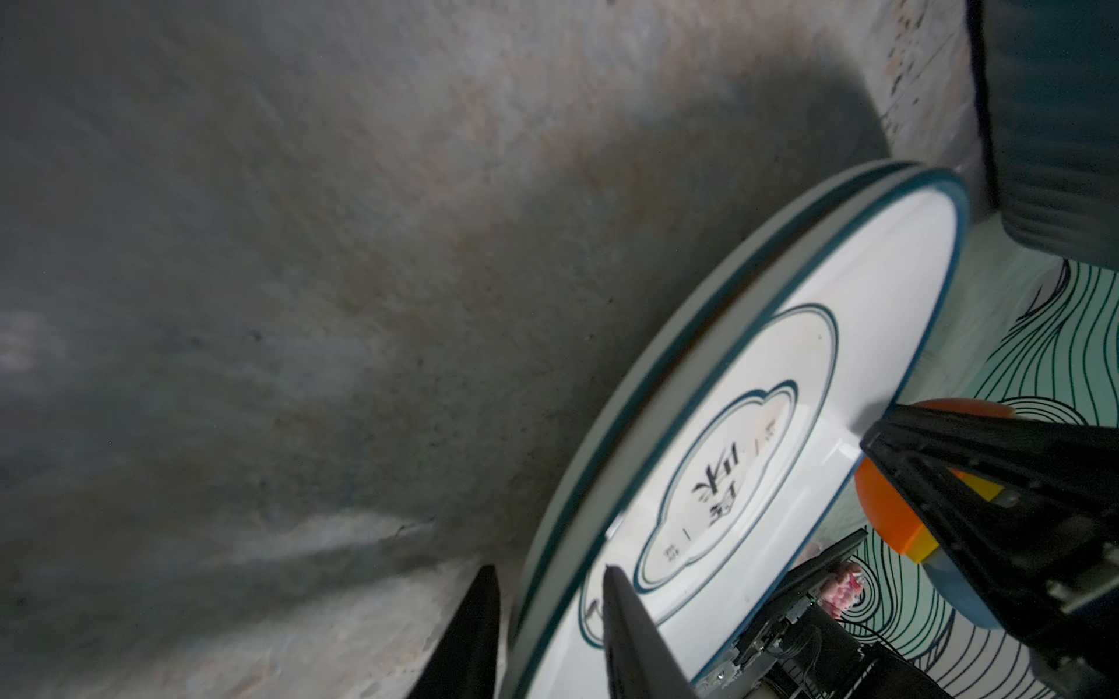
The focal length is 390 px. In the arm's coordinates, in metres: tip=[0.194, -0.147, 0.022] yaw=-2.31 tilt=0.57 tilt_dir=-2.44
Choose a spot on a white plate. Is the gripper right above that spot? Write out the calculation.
White plate: at (767, 399)
Going straight down, the gripper lands at: (510, 527)
Offset right in the image ≈ 0.087 m
Offset up in the image ≈ 0.016 m
Image right, in the arm's axes = (cos(yaw), sin(yaw)) = (cos(-2.31), sin(-2.31)) = (-0.674, -0.739)
Image up, in the arm's axes = (-sin(yaw), cos(yaw)) = (0.739, -0.674)
Move = offset right × image right + offset up × image up = 0.087 × (-0.674, -0.739) + 0.016 × (0.739, -0.674) = (-0.047, -0.075) m
New position = tip + move = (0.194, -0.147) + (-0.047, -0.075) = (0.147, -0.222) m
Distance to move = √((-0.047)² + (-0.075)²) = 0.089 m
Lined up (within 0.02 m)? 0.089 ≥ 0.02, so no
